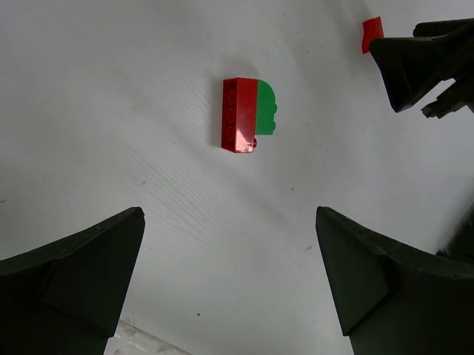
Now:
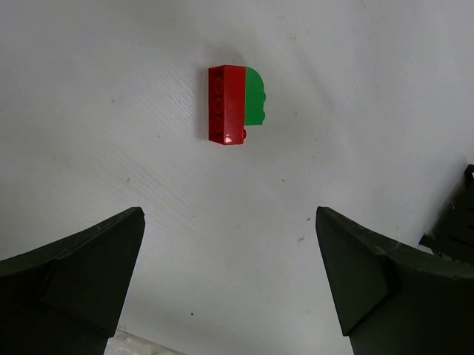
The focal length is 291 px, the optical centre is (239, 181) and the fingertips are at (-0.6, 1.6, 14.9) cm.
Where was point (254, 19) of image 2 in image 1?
[268, 35]
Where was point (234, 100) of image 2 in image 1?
[246, 110]
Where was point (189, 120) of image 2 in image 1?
[203, 128]
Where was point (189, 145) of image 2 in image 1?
[202, 151]
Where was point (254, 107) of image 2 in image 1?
[265, 118]
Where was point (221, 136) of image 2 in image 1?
[232, 144]
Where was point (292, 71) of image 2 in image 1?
[305, 84]
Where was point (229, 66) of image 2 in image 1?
[242, 78]
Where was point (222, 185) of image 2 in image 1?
[232, 191]
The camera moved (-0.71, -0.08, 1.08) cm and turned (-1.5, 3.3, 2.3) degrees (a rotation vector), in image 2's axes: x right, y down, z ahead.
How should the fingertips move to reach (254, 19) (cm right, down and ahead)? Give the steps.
Match in image 1: (268, 35)
Lens distortion: small
Without the rotation = (268, 35) rotated by (1.5, -3.3, -2.3) degrees = (245, 25)
Shift in x = 245 − 254 = -9 px, too small to triangulate
Depth ≈ 25.9 cm
Right of the camera ≈ 1.4 cm
Down from the camera ≈ -14.6 cm
Offset = (right, down, depth) − fingertips = (1.4, -14.6, 25.9) − (-0.6, 1.6, 14.9) = (2.0, -16.2, 11.0) cm
Between the fingers? no
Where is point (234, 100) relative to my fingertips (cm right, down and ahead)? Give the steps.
Match in image 1: (246, 110)
Lens distortion: small
Without the rotation = (246, 110) rotated by (1.5, -3.3, -2.3) degrees = (226, 102)
Shift in x = 226 − 234 = -8 px, too small to triangulate
Depth ≈ 23.4 cm
Right of the camera = (x − centre x) × depth ÷ focal length = (234 − 239) × 23.4 ÷ 291 = -0.4 cm
Down from the camera = (y − centre y) × depth ÷ focal length = (100 − 181) × 23.4 ÷ 291 = -6.5 cm
Offset = (right, down, depth) − fingertips = (-0.4, -6.5, 23.4) − (-0.6, 1.6, 14.9) = (0.2, -8.1, 8.5) cm
Between the fingers? no
